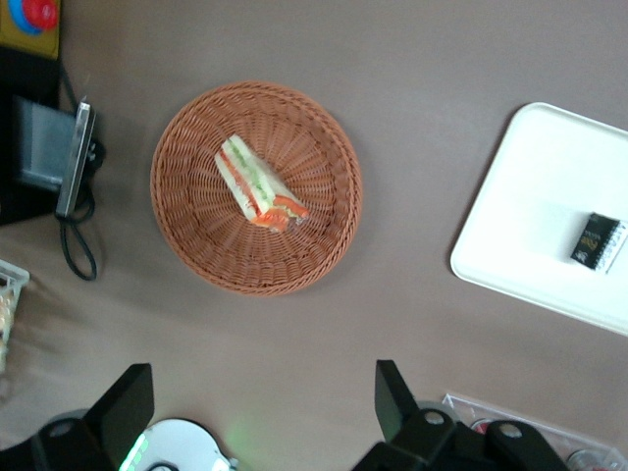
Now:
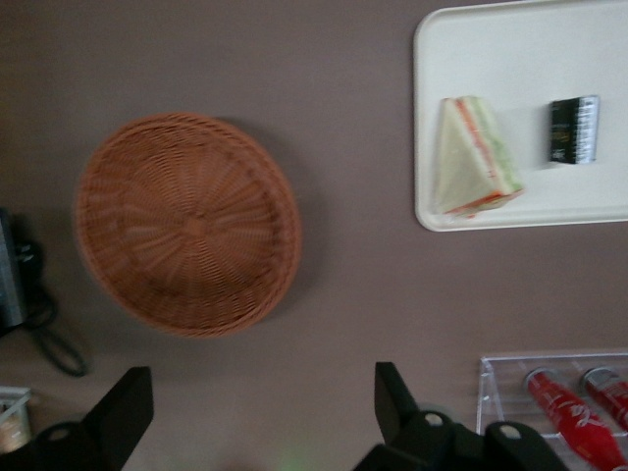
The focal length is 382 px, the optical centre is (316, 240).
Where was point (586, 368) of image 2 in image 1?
hidden
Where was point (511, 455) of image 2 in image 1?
on the gripper
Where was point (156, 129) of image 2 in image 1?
[270, 96]
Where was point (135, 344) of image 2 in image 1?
[152, 271]
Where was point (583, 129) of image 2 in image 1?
[610, 244]
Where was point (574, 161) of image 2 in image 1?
[594, 267]
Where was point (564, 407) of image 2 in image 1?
hidden
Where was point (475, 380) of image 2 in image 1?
hidden
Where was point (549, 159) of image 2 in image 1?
[570, 256]
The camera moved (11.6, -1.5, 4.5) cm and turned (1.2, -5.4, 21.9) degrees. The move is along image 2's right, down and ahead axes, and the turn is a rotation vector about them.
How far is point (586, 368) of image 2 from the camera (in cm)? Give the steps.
In image 1: hidden, so can't triangulate
Depth by eye ≈ 55.9 cm
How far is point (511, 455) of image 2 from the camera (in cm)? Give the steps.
In image 1: it moves with the camera, so can't triangulate
Depth by eye ≈ 8.8 cm
